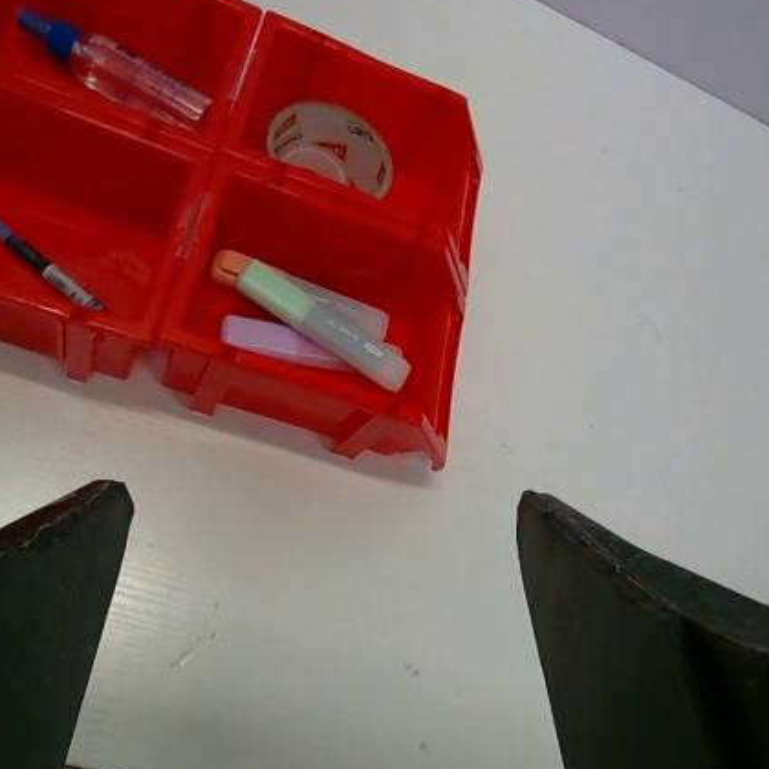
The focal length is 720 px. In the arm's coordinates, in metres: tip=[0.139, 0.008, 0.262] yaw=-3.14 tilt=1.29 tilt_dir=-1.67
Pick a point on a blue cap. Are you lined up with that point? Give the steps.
Blue cap: at (59, 37)
Spot straight below the gripper: (164, 628)
Offset right in the image ~ -0.106 m
Offset up in the image ~ 0.346 m
Image right, in the arm's axes = (cos(yaw), sin(yaw)) = (cos(-3.14), sin(-3.14)) = (-1.000, -0.002)
Image up, in the arm's axes = (-sin(yaw), cos(yaw)) = (0.002, -1.000)
Move = offset right * image right + offset up * image up = -0.106 * (-1.000, -0.002) + 0.346 * (0.002, -1.000) = (0.107, -0.346) m
Goal = tip + move = (0.139, 0.008) + (0.107, -0.346) = (0.246, -0.338) m
Length of the move = sqrt(0.107**2 + (-0.346)**2) = 0.362 m
Lined up (within 0.02 m)? 0.362 >= 0.02, so no
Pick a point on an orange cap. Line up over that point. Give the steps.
Orange cap: at (231, 266)
Spot straight below the gripper: (164, 628)
Offset right in the image ~ 0.014 m
Offset up in the image ~ 0.210 m
Image right, in the arm's axes = (cos(yaw), sin(yaw)) = (cos(-3.14), sin(-3.14)) = (-1.000, -0.002)
Image up, in the arm's axes = (-sin(yaw), cos(yaw)) = (0.002, -1.000)
Move = offset right * image right + offset up * image up = 0.014 * (-1.000, -0.002) + 0.210 * (0.002, -1.000) = (-0.014, -0.210) m
Goal = tip + move = (0.139, 0.008) + (-0.014, -0.210) = (0.125, -0.202) m
Length of the move = sqrt((-0.014)**2 + (-0.210)**2) = 0.210 m
Already lined up (within 0.02 m)? 0.210 >= 0.02, so no
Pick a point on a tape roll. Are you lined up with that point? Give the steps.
Tape roll: at (332, 145)
Spot straight below the gripper: (164, 628)
Offset right in the image ~ 0.075 m
Offset up in the image ~ 0.320 m
Image right, in the arm's axes = (cos(yaw), sin(yaw)) = (cos(-3.14), sin(-3.14)) = (-1.000, -0.002)
Image up, in the arm's axes = (-sin(yaw), cos(yaw)) = (0.002, -1.000)
Move = offset right * image right + offset up * image up = 0.075 * (-1.000, -0.002) + 0.320 * (0.002, -1.000) = (-0.074, -0.320) m
Goal = tip + move = (0.139, 0.008) + (-0.074, -0.320) = (0.065, -0.312) m
Length of the move = sqrt((-0.074)**2 + (-0.320)**2) = 0.328 m
Lined up (within 0.02 m)? 0.328 >= 0.02, so no
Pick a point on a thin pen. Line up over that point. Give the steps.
Thin pen: at (10, 240)
Spot straight below the gripper: (164, 628)
Offset right in the image ~ -0.111 m
Offset up in the image ~ 0.204 m
Image right, in the arm's axes = (cos(yaw), sin(yaw)) = (cos(-3.14), sin(-3.14)) = (-1.000, -0.002)
Image up, in the arm's axes = (-sin(yaw), cos(yaw)) = (0.002, -1.000)
Move = offset right * image right + offset up * image up = -0.111 * (-1.000, -0.002) + 0.204 * (0.002, -1.000) = (0.111, -0.204) m
Goal = tip + move = (0.139, 0.008) + (0.111, -0.204) = (0.250, -0.196) m
Length of the move = sqrt(0.111**2 + (-0.204)**2) = 0.232 m
Already lined up (within 0.02 m)? 0.232 >= 0.02, so no
